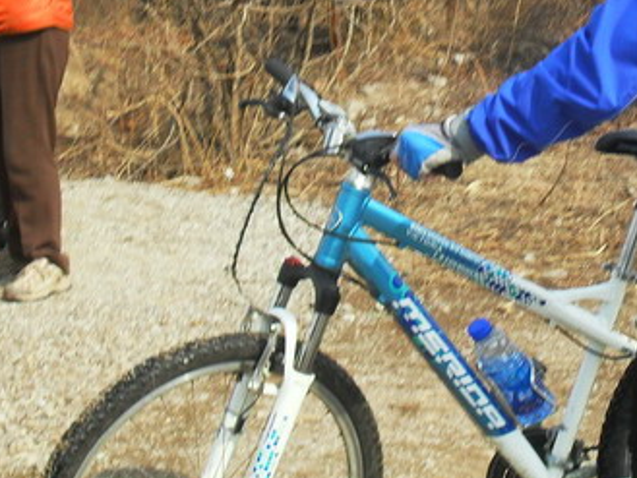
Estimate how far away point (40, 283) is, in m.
5.933
